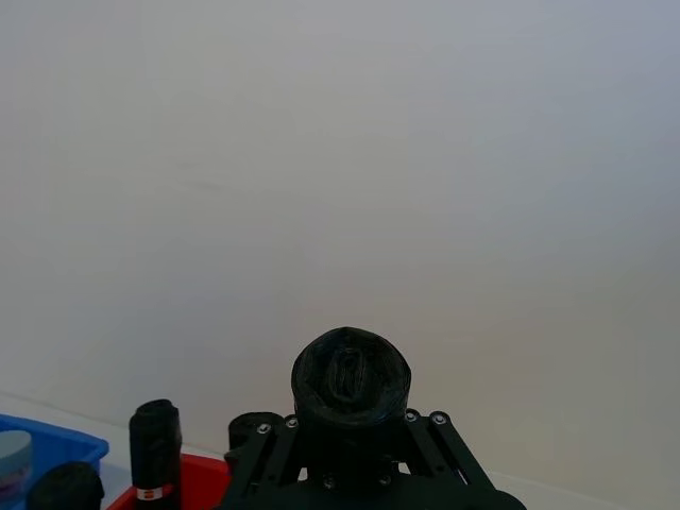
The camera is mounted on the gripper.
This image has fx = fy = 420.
- What distance separates point 37,336 from the camera? Report lengths in mm. Leave out the unit.
= 623
- What distance separates point 361,353 from the camera? Report lengths in mm. Leave out the unit.
= 138
- What distance separates point 307,323 from the camera? Report lengths in mm. Leave out the unit.
= 484
